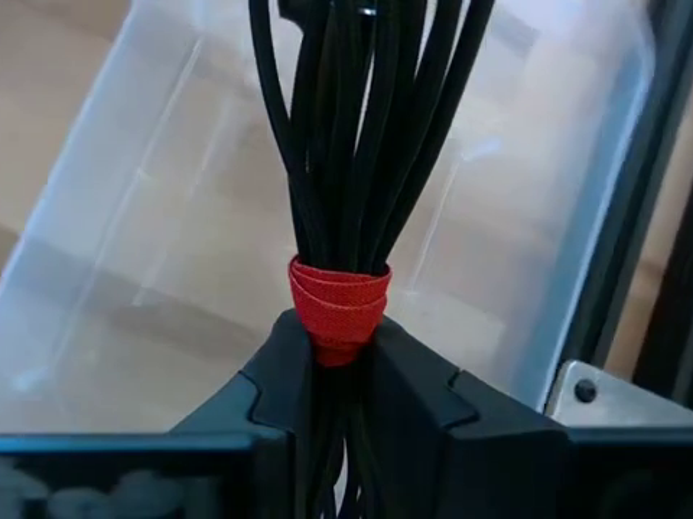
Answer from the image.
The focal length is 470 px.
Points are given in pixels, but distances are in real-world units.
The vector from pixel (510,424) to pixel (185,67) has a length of 17.3 cm.
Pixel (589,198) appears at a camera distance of 22.8 cm.
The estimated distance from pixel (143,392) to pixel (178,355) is 1.8 cm.
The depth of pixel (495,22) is 21.8 cm.
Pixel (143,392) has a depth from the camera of 16.6 cm.
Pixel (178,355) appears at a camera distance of 17.0 cm.
